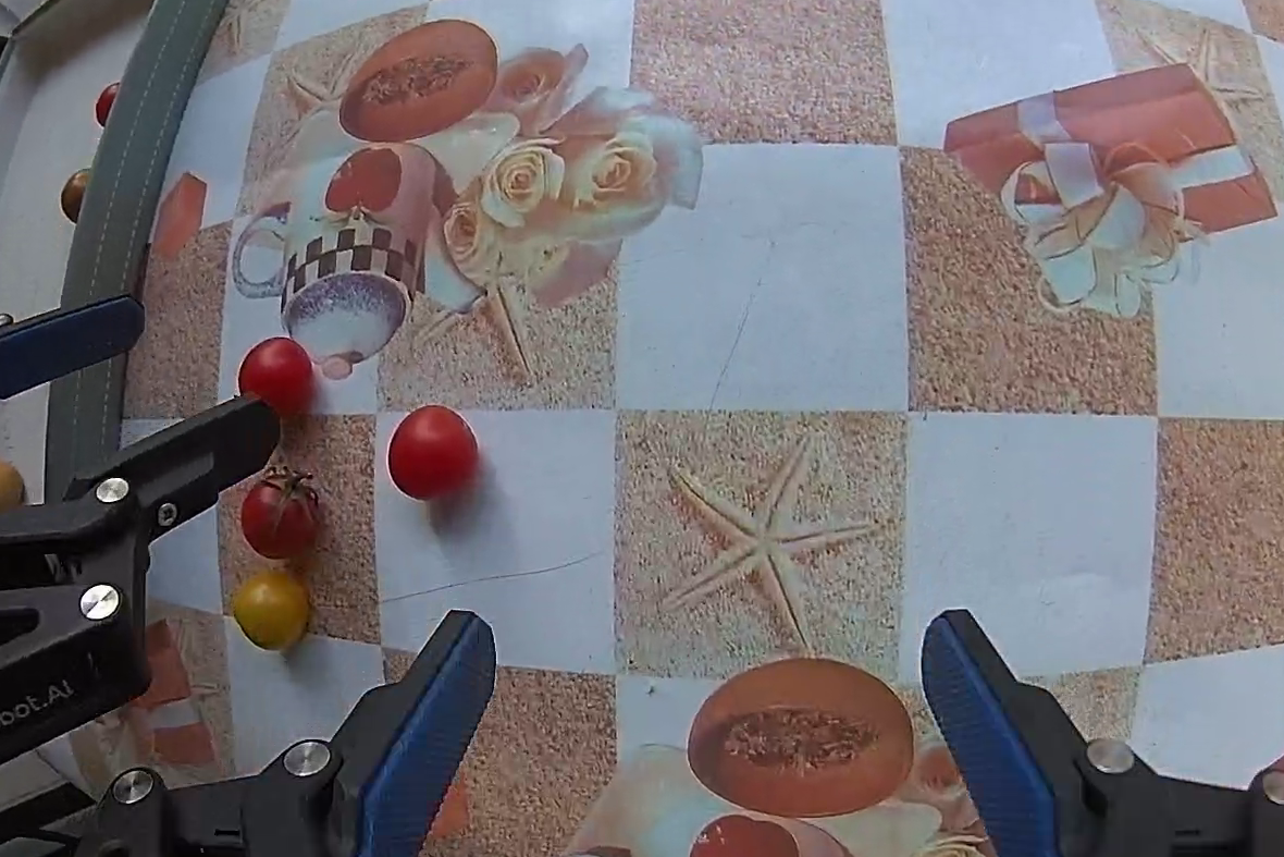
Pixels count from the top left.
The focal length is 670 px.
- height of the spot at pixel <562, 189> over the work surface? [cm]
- Its height is 0.0 cm.
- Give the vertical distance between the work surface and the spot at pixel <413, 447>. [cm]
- Its height is 1.7 cm.
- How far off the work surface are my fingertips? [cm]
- The tips are 2.0 cm up.
